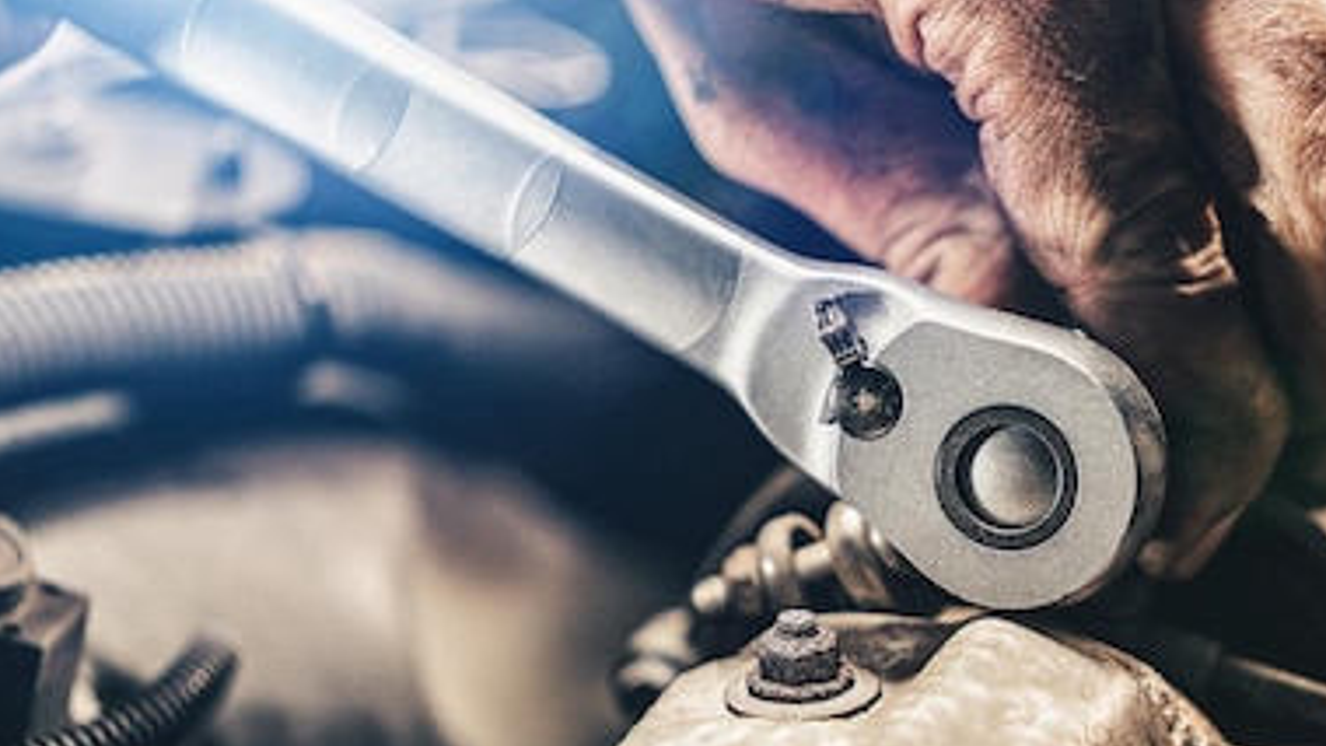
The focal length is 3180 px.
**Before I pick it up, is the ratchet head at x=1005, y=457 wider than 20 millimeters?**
yes

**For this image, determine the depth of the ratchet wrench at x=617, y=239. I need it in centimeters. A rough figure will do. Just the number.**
42

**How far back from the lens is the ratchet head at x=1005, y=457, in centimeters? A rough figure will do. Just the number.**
41

